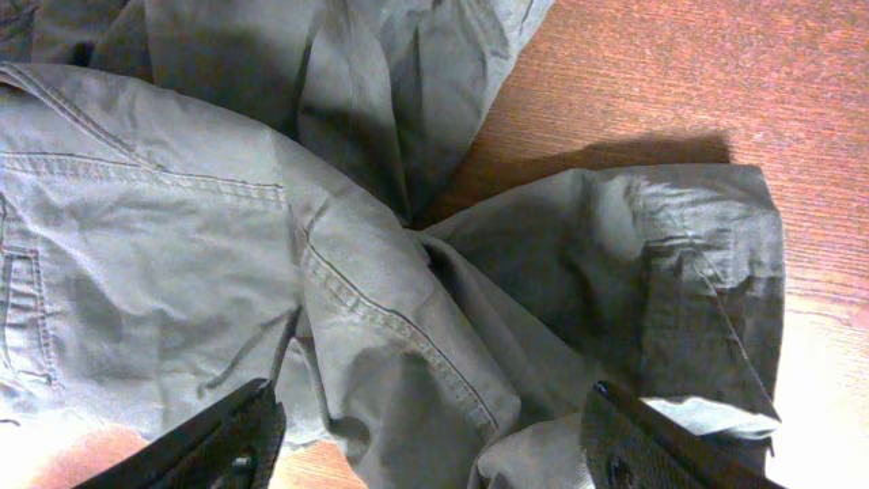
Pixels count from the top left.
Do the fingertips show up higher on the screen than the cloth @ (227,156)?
no
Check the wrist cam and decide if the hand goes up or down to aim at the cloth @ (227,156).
up
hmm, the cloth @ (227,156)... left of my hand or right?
left
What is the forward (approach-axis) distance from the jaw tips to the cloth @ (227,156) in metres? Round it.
0.11
